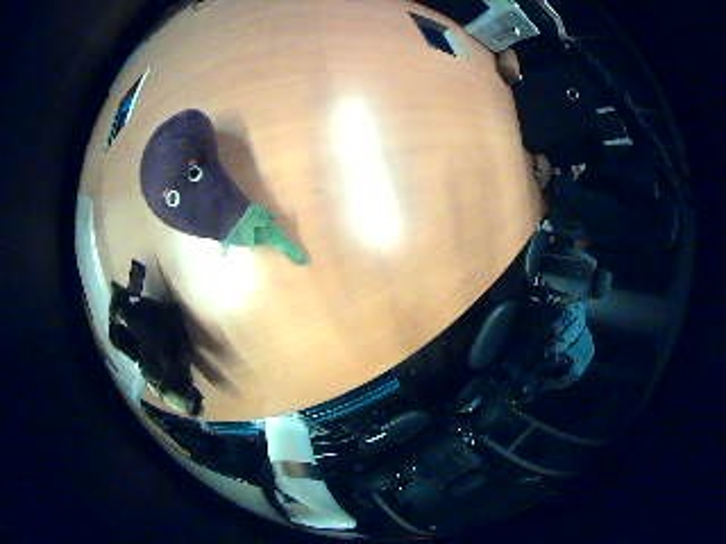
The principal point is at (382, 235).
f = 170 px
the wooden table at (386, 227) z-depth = 22.4 cm
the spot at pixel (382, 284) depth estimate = 22.9 cm
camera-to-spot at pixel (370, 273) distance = 22.0 cm
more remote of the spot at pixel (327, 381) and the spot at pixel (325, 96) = the spot at pixel (327, 381)
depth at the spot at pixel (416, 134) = 23.2 cm
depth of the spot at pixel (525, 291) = 119.4 cm
